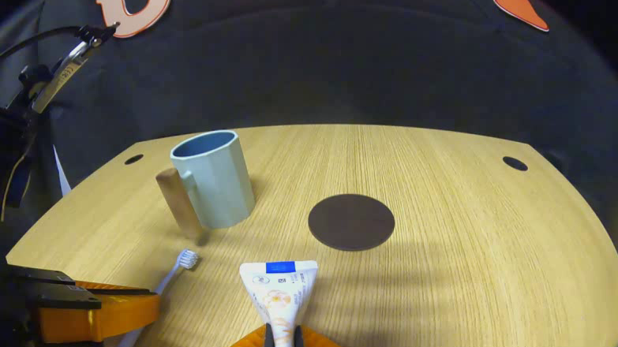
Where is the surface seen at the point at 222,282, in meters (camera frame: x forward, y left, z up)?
(0.183, 0.072, -0.102)

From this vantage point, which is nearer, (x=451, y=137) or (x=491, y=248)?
(x=491, y=248)

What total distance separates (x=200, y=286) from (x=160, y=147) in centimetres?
49.8

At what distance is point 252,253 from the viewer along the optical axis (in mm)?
213

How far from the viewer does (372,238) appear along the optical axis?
21.6 cm

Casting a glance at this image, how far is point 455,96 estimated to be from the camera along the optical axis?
0.42 metres

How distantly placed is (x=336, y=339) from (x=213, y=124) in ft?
1.89

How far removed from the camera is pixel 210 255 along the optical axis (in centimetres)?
21.3

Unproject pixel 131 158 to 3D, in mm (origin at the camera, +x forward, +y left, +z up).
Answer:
(529, 441, 67)

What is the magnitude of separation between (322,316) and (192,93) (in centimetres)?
57.6

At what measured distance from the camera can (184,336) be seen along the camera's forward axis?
134 millimetres

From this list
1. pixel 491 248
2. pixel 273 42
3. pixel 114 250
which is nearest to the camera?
pixel 491 248

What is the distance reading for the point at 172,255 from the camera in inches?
8.55

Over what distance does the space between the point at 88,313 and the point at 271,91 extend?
508mm

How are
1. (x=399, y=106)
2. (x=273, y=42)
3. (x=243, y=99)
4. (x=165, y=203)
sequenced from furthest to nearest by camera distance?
1. (x=243, y=99)
2. (x=399, y=106)
3. (x=273, y=42)
4. (x=165, y=203)

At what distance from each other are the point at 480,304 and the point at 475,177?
0.716 feet

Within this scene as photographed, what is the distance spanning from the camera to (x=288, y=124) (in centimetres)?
54.7

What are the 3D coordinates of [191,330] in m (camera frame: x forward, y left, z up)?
(0.139, 0.088, -0.131)

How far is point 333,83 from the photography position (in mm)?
466

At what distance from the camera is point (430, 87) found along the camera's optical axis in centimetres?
42.1

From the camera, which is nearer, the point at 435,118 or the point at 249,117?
the point at 435,118

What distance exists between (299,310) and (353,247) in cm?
9.7

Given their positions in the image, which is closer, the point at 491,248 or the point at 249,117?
the point at 491,248
